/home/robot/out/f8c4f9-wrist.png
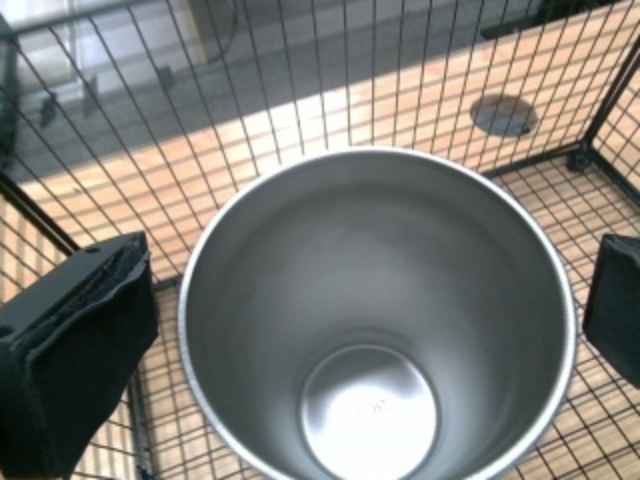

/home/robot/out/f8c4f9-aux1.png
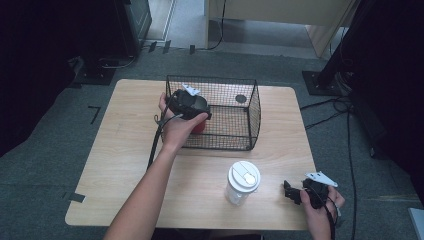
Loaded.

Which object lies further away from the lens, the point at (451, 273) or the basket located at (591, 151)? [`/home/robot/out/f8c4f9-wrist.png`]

The basket located at (591, 151).

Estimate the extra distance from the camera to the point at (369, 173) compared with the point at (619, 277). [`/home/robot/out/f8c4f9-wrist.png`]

1.8 inches.

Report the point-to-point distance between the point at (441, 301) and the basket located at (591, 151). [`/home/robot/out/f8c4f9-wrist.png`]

8.5 inches.

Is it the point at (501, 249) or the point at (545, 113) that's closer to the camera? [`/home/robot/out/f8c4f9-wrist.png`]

The point at (501, 249).

